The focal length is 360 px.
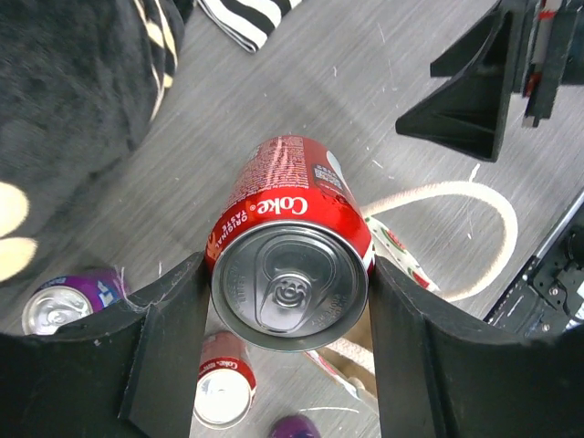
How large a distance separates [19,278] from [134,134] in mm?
151

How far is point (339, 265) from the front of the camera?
0.400 ft

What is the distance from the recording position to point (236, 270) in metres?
0.12

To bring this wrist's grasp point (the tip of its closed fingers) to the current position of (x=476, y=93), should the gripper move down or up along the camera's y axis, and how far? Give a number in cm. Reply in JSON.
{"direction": "up", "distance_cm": 9.8}

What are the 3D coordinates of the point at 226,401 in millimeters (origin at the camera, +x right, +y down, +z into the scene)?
(-59, 164, 322)

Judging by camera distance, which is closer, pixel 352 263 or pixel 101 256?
pixel 352 263

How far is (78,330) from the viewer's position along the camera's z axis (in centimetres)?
6.9

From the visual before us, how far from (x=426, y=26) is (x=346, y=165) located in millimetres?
243

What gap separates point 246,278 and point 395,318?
0.05 m

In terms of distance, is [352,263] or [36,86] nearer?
[352,263]

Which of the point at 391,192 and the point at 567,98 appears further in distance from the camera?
the point at 567,98

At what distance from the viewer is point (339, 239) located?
0.383ft

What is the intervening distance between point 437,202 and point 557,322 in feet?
0.87

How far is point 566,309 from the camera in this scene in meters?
0.53

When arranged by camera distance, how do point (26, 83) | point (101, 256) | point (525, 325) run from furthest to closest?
1. point (525, 325)
2. point (101, 256)
3. point (26, 83)

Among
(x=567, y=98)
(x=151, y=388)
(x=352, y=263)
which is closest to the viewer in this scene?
(x=151, y=388)

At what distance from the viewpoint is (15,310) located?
39.1 cm

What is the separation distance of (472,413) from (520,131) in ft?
1.94

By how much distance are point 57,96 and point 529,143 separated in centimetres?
60.1

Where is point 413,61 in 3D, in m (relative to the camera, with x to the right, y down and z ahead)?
(0.173, -0.226, 0.504)

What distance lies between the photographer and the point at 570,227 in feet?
1.76

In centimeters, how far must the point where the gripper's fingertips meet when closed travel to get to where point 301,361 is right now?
34.5

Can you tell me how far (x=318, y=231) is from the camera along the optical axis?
0.382ft

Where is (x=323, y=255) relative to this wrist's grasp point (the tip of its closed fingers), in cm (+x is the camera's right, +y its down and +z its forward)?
(1.3, -0.5, -2.9)

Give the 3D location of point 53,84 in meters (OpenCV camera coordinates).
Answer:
(-0.149, -0.085, 0.220)

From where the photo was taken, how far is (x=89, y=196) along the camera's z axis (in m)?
0.30

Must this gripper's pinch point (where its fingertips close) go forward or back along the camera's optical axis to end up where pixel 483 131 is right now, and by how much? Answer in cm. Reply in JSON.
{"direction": "forward", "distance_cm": 9.2}
